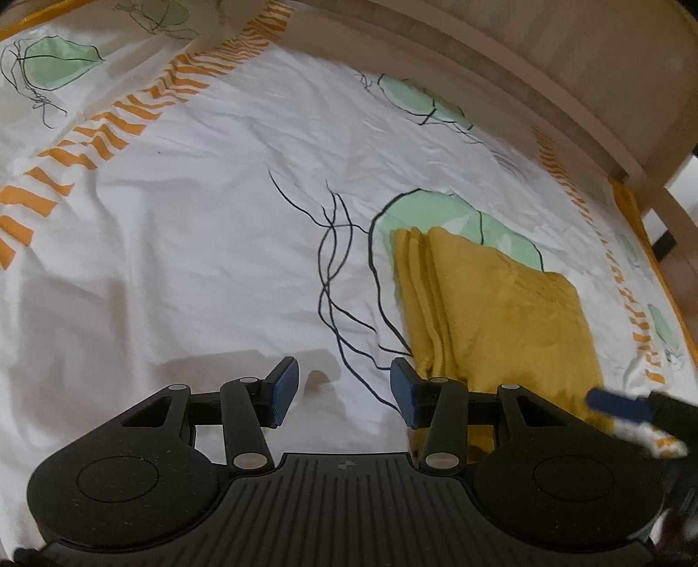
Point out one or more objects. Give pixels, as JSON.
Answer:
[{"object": "mustard garment", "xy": [502, 314]}]

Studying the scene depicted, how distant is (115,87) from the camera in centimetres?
27.5

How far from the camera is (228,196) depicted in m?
0.237

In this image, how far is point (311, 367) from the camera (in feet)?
0.591

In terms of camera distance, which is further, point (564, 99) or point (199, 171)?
point (564, 99)

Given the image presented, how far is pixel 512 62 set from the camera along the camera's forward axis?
704 mm

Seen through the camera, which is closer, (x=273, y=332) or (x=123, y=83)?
(x=273, y=332)

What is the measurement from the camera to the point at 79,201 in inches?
6.93

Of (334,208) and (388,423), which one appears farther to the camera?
(334,208)

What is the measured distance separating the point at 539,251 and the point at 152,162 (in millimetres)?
429

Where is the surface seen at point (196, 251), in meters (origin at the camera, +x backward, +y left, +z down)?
(-0.196, 0.097, -0.026)

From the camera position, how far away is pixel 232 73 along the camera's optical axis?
0.383 meters

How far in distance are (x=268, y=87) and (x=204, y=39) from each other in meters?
0.228

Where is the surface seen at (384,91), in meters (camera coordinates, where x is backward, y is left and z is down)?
(-0.564, -0.081, -0.404)

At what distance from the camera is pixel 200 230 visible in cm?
20.8

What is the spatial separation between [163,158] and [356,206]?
184 mm

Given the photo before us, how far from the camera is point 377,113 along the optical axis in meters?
0.461

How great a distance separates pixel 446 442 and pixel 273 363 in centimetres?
12.3
